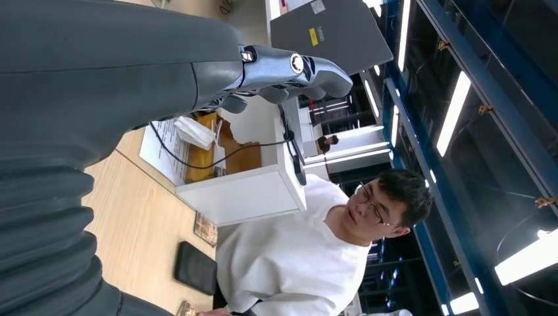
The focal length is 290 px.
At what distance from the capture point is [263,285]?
81.9 cm

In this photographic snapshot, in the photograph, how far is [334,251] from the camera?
0.81 m

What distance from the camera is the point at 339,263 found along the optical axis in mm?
801

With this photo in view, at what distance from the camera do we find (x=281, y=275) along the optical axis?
2.635 ft
